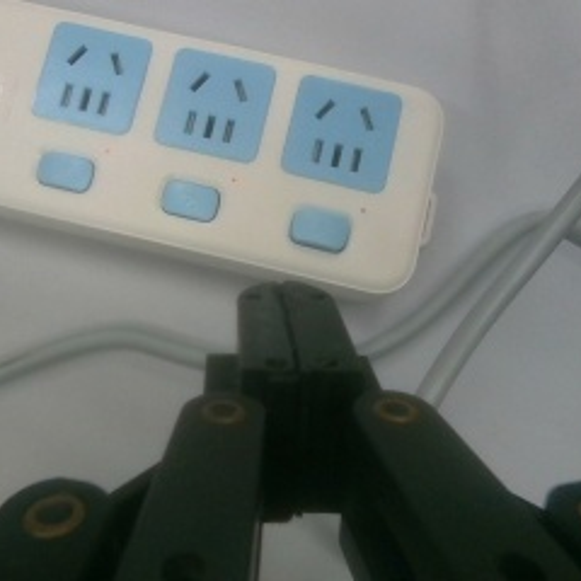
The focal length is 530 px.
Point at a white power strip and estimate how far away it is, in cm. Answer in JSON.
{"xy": [182, 156], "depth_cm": 16.9}
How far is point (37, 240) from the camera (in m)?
0.197
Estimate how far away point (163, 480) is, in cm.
5.9
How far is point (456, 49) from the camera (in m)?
0.202
